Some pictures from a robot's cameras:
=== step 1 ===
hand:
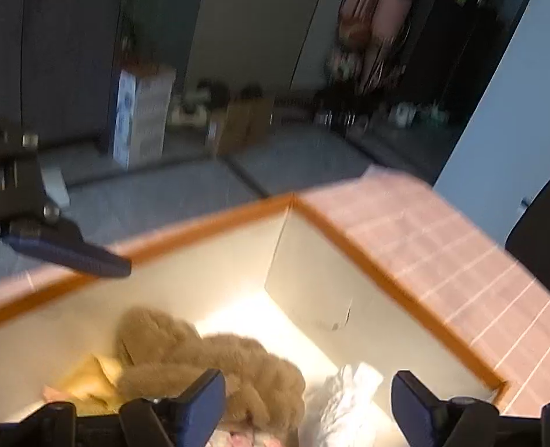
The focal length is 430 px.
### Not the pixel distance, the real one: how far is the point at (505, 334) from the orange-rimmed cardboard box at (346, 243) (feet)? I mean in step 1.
0.9

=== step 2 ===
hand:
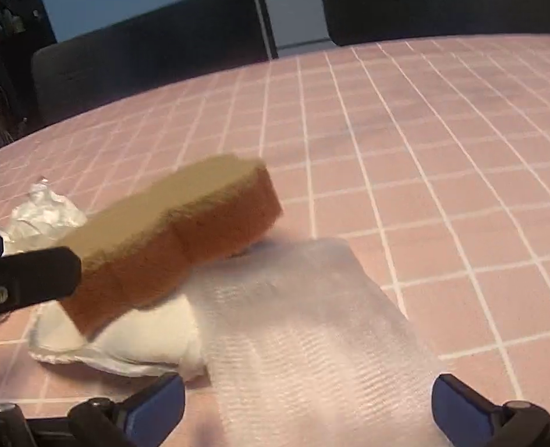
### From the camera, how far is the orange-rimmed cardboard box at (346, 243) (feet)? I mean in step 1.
1.0

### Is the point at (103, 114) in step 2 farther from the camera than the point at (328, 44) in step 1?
No.

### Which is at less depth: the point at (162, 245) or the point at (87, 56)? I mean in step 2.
point at (162, 245)

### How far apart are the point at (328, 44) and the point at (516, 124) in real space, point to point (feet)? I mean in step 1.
4.7

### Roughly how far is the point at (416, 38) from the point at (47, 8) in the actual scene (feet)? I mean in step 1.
7.4

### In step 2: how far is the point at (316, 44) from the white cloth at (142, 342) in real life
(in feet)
6.3

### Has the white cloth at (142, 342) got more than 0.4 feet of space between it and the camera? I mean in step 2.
Yes.

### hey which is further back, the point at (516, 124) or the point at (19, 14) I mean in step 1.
point at (516, 124)

